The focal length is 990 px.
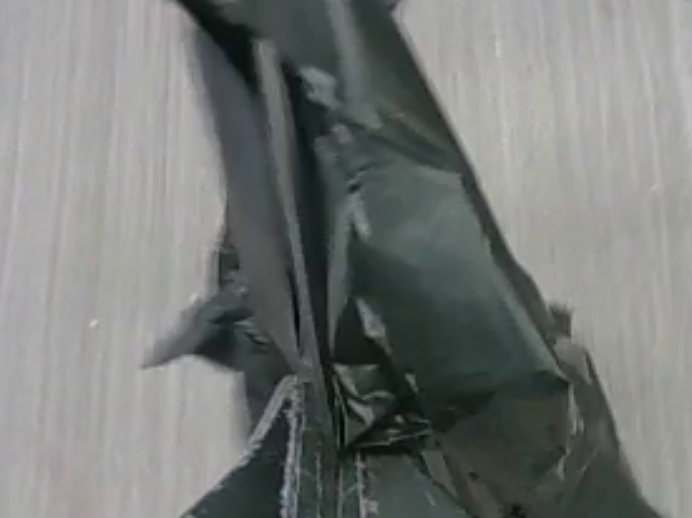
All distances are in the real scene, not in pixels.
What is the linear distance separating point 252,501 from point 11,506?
47.4cm

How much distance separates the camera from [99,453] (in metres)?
0.514

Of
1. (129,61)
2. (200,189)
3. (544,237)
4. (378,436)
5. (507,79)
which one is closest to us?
(378,436)

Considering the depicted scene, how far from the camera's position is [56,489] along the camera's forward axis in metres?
0.518

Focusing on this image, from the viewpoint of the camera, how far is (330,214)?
0.122 meters

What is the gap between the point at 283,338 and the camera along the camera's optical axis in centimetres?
13.7

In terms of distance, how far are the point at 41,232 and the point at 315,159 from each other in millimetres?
490

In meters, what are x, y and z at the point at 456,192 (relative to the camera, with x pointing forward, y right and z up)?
(0.124, 0.014, 0.008)

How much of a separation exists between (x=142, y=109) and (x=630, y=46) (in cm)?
27.6

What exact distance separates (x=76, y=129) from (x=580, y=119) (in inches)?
11.80

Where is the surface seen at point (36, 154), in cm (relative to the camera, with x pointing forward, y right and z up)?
(60.2, -18.7, 6.3)

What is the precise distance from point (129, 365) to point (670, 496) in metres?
0.280

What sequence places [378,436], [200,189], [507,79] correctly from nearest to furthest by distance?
1. [378,436]
2. [507,79]
3. [200,189]

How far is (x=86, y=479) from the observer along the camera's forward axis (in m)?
0.512

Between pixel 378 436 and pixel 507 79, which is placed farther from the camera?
pixel 507 79

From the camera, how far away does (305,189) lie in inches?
4.85

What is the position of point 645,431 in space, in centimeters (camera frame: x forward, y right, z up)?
(41.1, 12.6, -7.2)

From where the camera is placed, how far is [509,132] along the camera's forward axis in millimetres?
482

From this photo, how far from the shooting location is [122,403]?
51.9 cm

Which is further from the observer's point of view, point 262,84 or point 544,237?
point 544,237

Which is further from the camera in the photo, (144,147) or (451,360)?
(144,147)

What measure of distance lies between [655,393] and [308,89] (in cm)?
33.4

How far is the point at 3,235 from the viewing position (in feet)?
1.939
